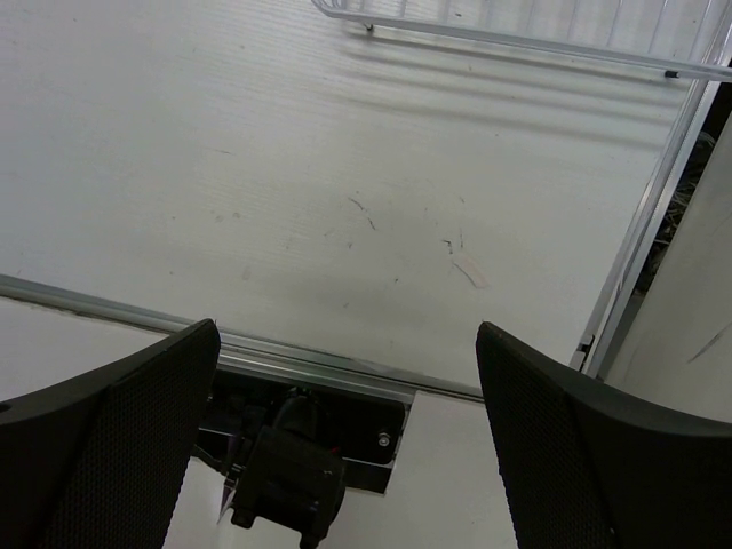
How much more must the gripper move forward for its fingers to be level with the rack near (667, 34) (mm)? 275
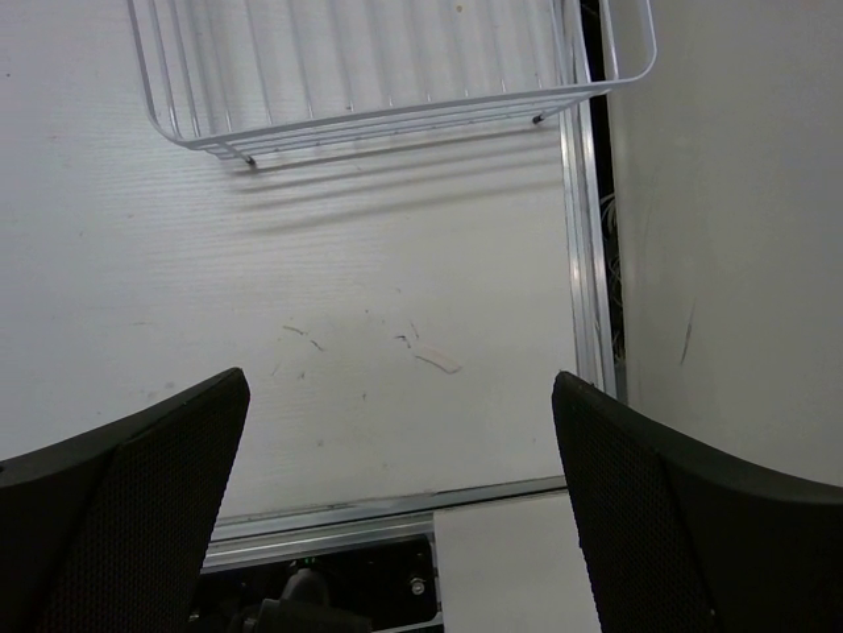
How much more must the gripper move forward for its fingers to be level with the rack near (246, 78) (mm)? 315
